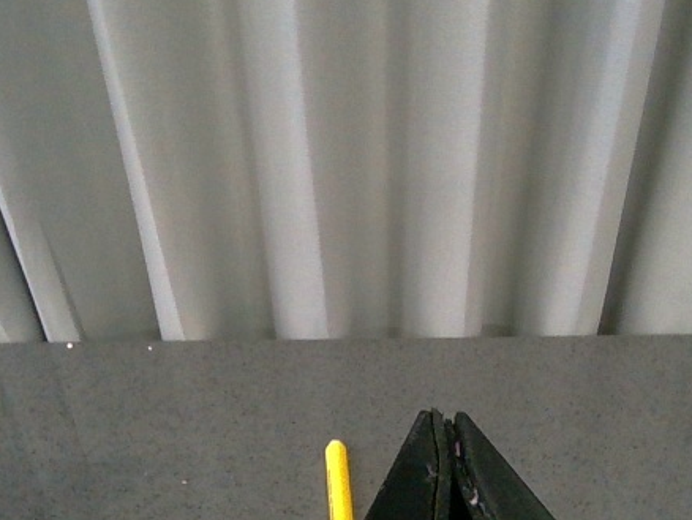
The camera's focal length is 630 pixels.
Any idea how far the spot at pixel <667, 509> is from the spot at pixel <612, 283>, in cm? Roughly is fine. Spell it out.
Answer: Twenty-seven centimetres
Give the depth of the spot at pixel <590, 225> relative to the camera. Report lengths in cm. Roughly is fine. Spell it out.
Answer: Fifty-five centimetres
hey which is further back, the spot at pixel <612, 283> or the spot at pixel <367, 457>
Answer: The spot at pixel <612, 283>
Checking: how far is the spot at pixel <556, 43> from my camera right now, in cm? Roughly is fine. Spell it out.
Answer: Fifty-three centimetres
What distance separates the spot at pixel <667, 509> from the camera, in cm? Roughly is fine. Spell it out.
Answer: Forty-two centimetres
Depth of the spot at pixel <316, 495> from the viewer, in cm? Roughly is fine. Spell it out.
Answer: Forty-five centimetres
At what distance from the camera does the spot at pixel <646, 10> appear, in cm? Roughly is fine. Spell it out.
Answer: Forty-six centimetres
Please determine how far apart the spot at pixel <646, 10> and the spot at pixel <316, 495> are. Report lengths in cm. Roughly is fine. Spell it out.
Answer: Forty-three centimetres
